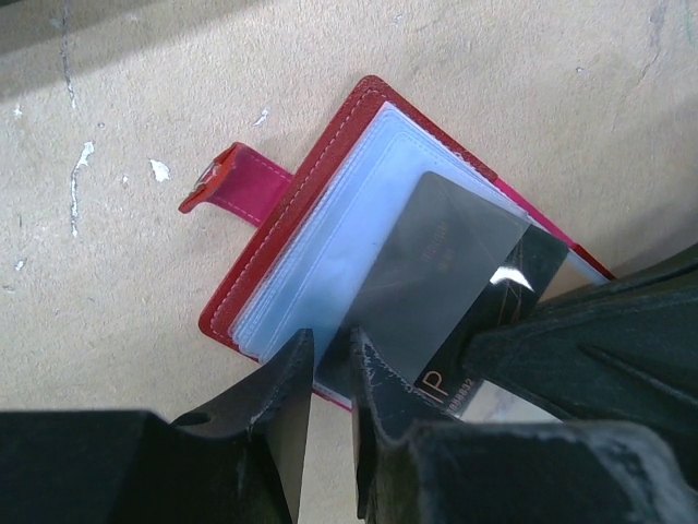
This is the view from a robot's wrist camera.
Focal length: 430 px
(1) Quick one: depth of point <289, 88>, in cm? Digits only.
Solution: 14
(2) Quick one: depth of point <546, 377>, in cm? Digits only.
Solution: 13
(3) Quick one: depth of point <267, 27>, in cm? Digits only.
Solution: 13
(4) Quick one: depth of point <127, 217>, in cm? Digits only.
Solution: 14
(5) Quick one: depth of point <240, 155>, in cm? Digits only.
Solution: 14
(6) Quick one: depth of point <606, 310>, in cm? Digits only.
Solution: 12
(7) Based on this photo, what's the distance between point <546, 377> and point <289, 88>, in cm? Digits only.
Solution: 12
